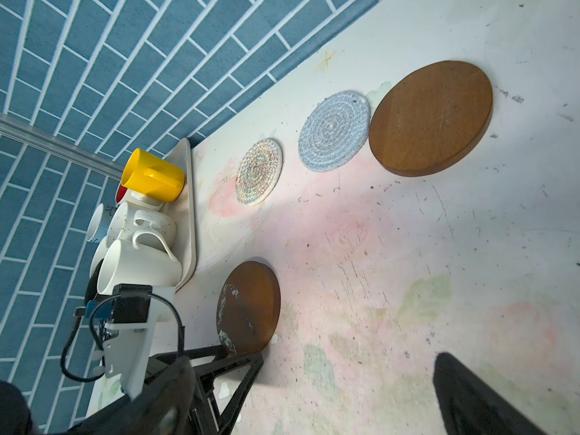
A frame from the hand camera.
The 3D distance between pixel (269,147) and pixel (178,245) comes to 27 cm.
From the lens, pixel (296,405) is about 23 cm away.
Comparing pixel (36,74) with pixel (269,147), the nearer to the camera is pixel (269,147).
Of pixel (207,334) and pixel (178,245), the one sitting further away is pixel (178,245).
